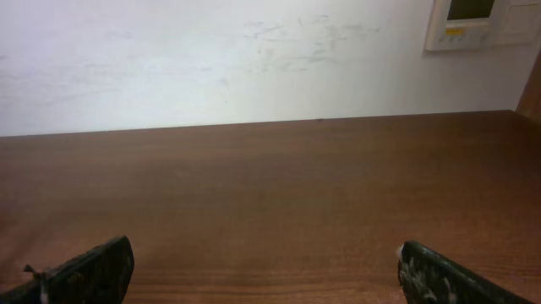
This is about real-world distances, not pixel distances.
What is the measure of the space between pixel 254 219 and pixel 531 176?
419mm

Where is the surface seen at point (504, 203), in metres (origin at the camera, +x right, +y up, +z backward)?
(0.312, -0.069, -0.359)

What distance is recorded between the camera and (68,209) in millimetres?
391

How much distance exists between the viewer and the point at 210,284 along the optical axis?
0.277m

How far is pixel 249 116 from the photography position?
0.625 m

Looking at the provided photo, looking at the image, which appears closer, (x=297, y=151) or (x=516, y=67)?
(x=297, y=151)

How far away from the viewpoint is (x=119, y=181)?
44.6cm

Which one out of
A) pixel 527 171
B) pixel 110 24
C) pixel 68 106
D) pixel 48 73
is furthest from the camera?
pixel 68 106

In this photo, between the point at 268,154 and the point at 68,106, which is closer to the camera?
the point at 268,154

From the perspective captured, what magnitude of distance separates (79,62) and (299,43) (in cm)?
45.3

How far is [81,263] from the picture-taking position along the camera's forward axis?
0.071 meters

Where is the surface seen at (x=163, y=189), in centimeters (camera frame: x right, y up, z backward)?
(-16.2, -5.9, -42.3)

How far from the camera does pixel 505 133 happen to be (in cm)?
53.1

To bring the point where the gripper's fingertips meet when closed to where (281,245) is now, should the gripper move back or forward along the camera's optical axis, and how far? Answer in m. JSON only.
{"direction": "forward", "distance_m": 0.222}

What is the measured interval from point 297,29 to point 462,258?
45.9 cm

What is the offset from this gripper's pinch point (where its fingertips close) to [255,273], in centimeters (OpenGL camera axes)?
(-1.3, -9.2, -19.1)

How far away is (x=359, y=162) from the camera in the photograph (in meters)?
0.463

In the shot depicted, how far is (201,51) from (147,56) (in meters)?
0.111

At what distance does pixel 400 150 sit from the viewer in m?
0.494

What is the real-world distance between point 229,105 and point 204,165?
186 mm

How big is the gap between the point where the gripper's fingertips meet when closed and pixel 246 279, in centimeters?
20.9

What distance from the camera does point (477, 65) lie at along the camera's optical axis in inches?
22.87

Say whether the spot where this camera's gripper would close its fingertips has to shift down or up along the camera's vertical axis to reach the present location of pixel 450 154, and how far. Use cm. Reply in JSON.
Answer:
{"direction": "up", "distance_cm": 2.9}

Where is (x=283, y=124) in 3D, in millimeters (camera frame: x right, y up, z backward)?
(35, 61, -615)

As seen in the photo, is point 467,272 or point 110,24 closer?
point 467,272

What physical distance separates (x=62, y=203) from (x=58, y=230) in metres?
0.068

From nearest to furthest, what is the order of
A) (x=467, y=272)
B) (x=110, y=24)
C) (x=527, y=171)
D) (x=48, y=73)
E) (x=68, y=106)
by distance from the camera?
(x=467, y=272) < (x=527, y=171) < (x=110, y=24) < (x=48, y=73) < (x=68, y=106)
